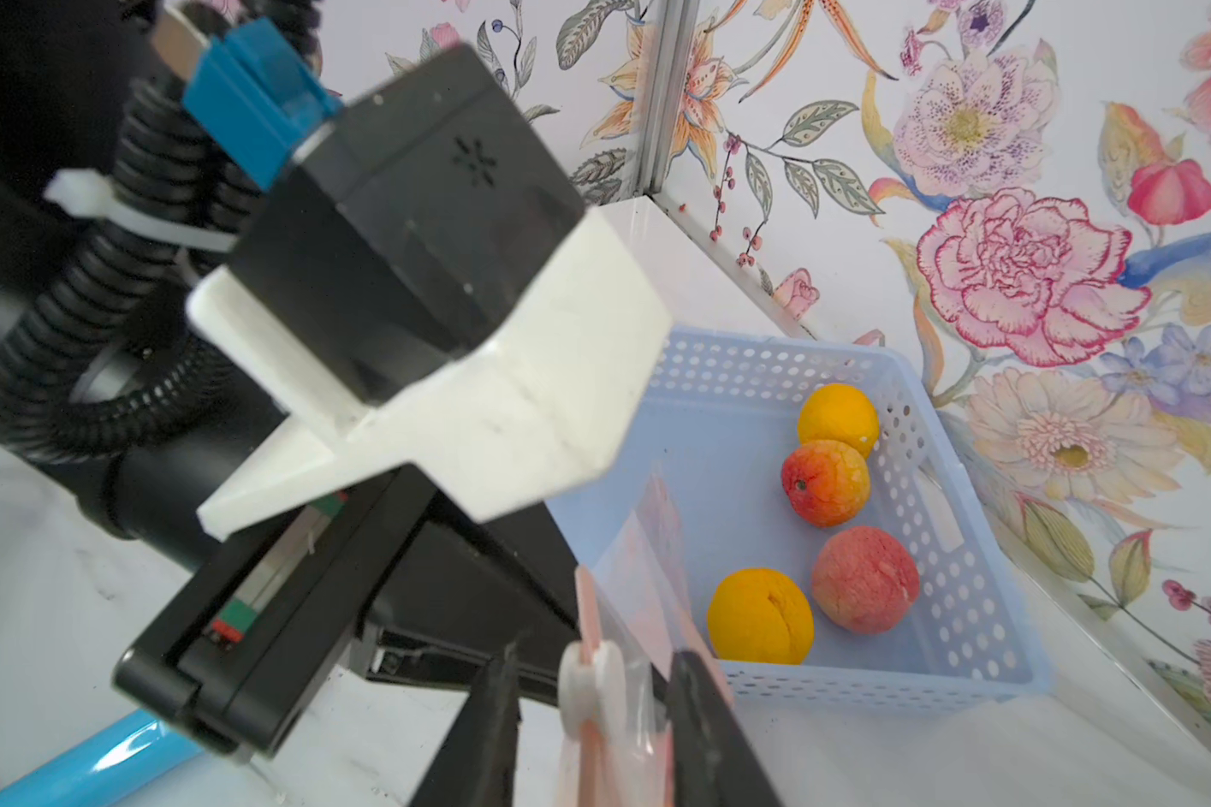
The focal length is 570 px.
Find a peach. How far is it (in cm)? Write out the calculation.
Position in the image: (822, 471)
Endpoints: (790, 500), (865, 462)
Span in pixels = √((865 - 790)² + (500 - 462)²) = 84 px
Actual span ≈ 6.2 cm
Depth = focal length × actual span / span in pixels = 570 × 6.2 / 84 = 42.1 cm
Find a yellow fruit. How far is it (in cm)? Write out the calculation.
Position in the image: (759, 617)
Endpoints: (708, 611), (812, 619)
Span in pixels = √((812 - 708)² + (619 - 611)²) = 104 px
Actual span ≈ 6.4 cm
Depth = focal length × actual span / span in pixels = 570 × 6.4 / 104 = 35.1 cm
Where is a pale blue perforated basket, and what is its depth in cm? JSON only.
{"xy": [714, 429], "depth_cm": 51.7}
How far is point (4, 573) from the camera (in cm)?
38.2
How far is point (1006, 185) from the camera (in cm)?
44.9
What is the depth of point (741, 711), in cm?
37.0
